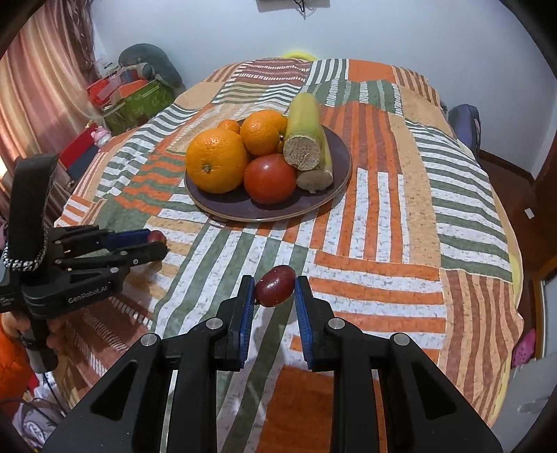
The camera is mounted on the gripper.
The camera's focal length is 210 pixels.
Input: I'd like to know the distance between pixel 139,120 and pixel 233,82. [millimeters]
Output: 891 millimeters
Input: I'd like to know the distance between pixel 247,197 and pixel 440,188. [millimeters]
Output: 222 millimeters
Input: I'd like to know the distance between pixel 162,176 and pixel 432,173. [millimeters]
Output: 356 millimeters
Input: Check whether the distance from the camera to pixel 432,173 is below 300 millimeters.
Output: yes
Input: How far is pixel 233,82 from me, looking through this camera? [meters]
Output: 0.442 meters
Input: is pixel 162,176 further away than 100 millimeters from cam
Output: yes
